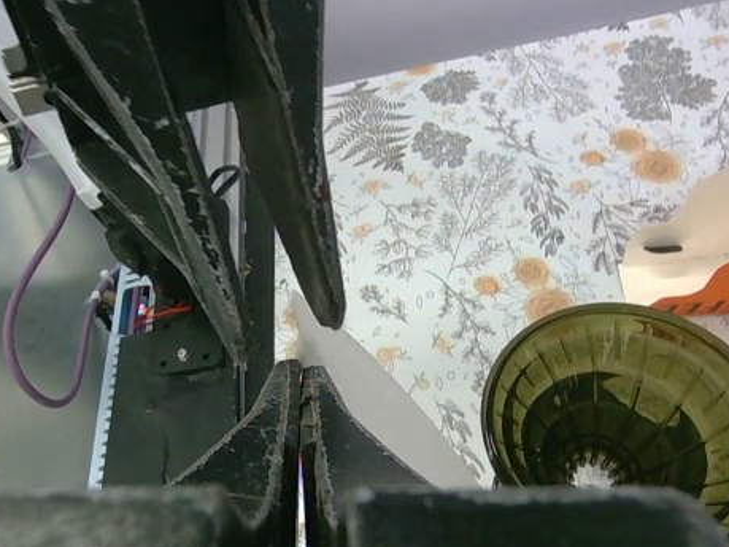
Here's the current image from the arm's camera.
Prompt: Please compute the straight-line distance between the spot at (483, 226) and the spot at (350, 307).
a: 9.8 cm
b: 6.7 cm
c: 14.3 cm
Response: c

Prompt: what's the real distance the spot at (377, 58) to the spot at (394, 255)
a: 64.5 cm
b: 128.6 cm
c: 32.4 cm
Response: c

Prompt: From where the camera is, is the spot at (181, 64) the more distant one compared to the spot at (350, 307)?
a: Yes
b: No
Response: b

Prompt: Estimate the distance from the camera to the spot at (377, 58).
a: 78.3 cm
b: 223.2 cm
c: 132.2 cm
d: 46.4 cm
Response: a

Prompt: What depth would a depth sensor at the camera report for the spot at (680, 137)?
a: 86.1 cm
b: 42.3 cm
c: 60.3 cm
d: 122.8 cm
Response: c

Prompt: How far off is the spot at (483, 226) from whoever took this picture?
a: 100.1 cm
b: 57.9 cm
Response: b

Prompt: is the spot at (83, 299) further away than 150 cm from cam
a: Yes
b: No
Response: b

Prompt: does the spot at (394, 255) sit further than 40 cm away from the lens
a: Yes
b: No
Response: a

